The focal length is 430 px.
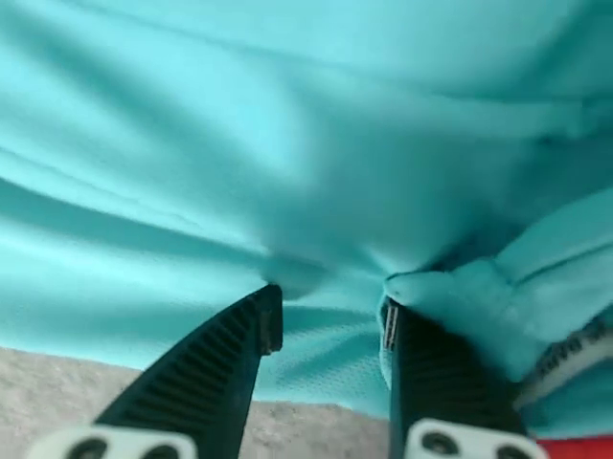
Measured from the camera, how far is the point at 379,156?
10.7 centimetres

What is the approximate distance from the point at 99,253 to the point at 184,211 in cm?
3.1

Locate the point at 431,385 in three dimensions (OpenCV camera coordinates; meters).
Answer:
(0.023, 0.032, 0.088)

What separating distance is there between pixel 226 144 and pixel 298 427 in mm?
124

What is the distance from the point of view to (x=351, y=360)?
140 millimetres

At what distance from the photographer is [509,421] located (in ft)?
0.259

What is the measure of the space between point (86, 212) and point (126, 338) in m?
0.045

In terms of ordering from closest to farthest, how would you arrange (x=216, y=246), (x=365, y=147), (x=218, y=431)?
(x=218, y=431) < (x=365, y=147) < (x=216, y=246)

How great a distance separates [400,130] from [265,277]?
0.197ft

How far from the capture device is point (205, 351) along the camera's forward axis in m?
0.099

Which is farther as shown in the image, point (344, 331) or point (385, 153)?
point (344, 331)

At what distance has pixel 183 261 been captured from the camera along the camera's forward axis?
13.2 centimetres

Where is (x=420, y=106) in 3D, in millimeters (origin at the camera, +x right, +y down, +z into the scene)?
(24, -29, 100)

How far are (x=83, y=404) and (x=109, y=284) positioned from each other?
78 mm

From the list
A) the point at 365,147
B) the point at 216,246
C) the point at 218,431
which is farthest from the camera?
the point at 216,246

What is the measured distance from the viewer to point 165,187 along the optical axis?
0.120 meters

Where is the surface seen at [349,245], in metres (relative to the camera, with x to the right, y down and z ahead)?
(0.009, 0.004, 0.123)

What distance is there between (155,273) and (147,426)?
0.064 metres

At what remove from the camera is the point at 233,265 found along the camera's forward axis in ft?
0.432

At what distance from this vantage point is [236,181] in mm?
117

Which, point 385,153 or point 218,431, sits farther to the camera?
point 385,153

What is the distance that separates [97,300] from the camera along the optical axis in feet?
0.462

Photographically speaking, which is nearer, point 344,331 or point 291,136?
point 291,136
